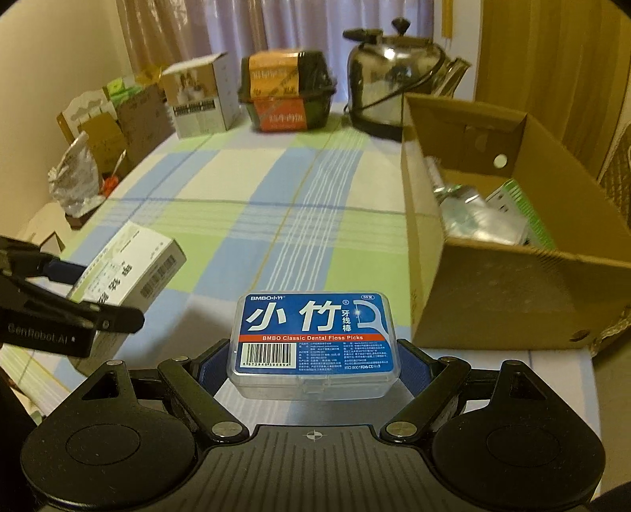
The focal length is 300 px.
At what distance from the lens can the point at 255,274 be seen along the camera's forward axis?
330 millimetres

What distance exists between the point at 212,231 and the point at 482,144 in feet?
1.430

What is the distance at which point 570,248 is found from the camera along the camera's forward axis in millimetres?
264

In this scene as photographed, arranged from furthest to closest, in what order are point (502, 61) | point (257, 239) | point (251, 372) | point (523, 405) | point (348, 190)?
point (502, 61), point (348, 190), point (257, 239), point (251, 372), point (523, 405)

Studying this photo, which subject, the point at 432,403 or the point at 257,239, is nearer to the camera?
the point at 432,403

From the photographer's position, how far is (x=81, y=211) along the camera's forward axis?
911 mm

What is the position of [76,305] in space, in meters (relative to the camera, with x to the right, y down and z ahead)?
(-0.129, 0.024, 0.121)

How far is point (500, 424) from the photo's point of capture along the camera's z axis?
50 millimetres

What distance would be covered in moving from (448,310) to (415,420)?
16.3 cm

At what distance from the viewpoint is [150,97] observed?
1.153 metres

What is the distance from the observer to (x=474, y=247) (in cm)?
16.0

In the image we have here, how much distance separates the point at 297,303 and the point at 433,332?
0.148 metres

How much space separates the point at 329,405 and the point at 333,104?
0.714m

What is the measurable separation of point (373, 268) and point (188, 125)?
576 mm

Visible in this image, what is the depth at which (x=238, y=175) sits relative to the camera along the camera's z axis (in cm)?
49.2

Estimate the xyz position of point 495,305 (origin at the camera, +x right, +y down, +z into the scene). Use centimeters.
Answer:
(13.4, 3.5, 19.0)

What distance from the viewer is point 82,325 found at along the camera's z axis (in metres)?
0.120

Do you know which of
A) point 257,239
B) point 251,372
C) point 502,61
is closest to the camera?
point 251,372

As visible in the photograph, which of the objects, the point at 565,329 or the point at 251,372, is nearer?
the point at 251,372

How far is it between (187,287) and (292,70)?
0.432 m

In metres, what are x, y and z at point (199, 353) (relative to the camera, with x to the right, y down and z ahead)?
(-0.112, 0.093, 0.263)

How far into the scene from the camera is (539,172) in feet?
1.099

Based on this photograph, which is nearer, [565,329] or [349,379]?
[349,379]
